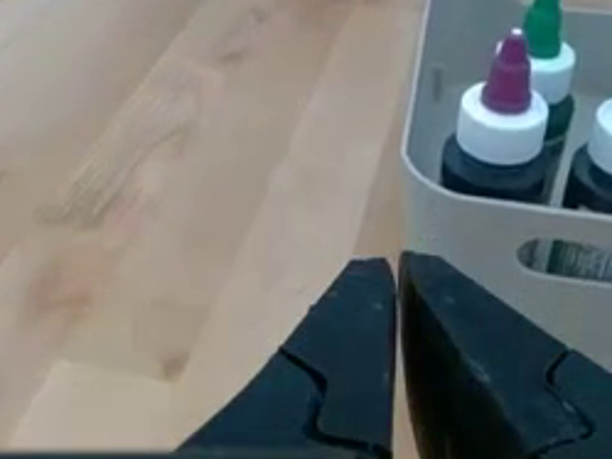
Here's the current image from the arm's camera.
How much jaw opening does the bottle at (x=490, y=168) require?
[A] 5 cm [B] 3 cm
B
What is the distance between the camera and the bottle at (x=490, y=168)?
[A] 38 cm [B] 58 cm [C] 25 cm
C
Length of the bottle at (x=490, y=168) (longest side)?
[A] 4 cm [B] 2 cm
A
